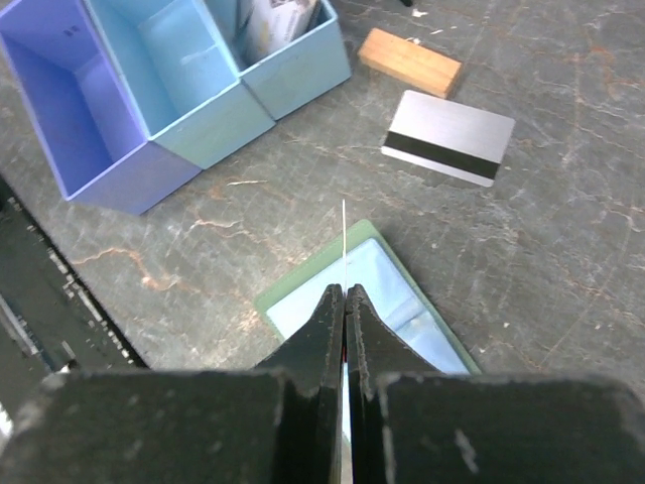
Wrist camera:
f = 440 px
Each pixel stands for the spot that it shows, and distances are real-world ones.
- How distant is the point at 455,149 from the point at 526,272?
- About 101 millimetres.
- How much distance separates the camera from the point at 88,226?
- About 391 millimetres.
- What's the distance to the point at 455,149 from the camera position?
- About 313 millimetres.
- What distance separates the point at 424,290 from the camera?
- About 304 millimetres.
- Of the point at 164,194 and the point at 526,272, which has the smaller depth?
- The point at 526,272.
